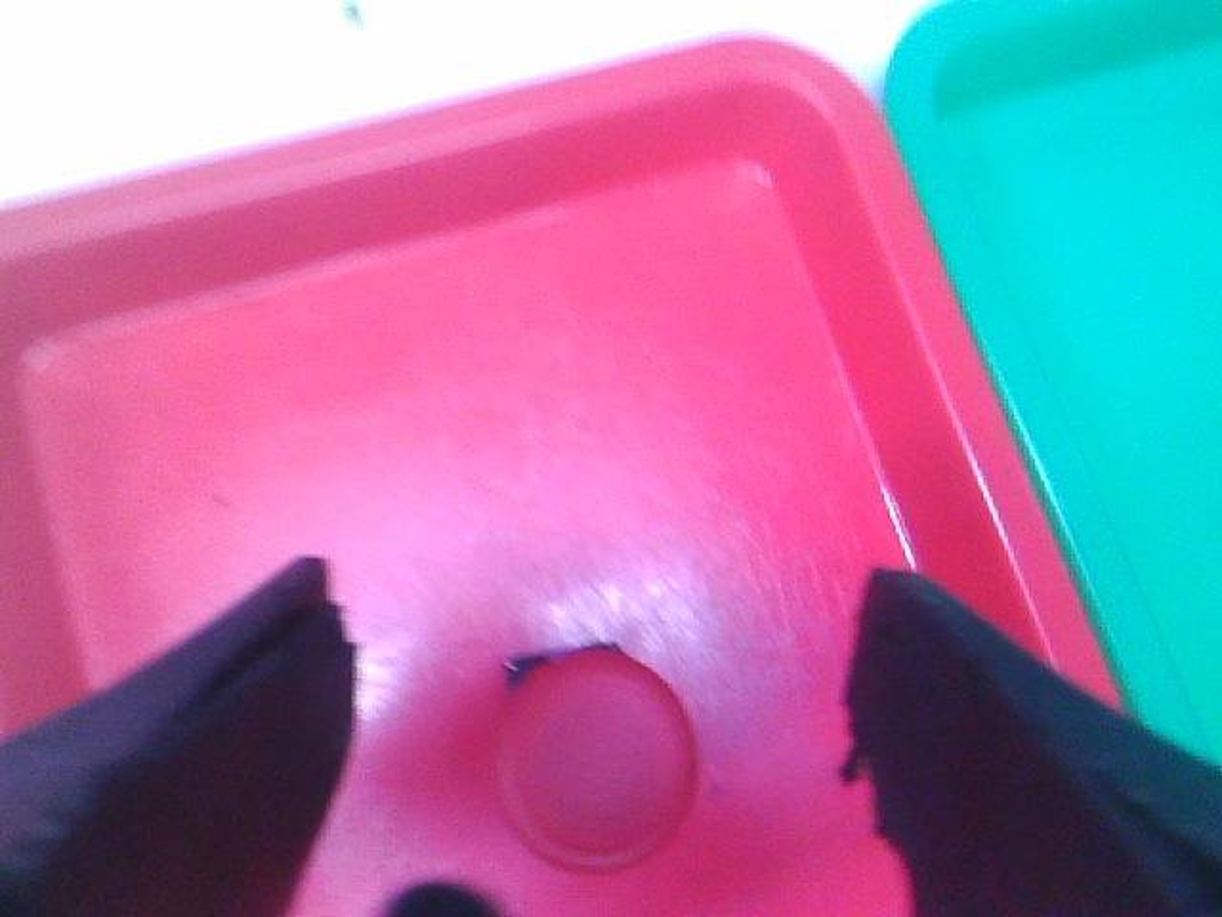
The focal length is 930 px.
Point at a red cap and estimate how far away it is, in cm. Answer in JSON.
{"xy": [596, 755], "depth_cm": 16.8}
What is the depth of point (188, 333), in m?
0.254
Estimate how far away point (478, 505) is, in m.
0.251
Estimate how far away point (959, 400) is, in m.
0.235
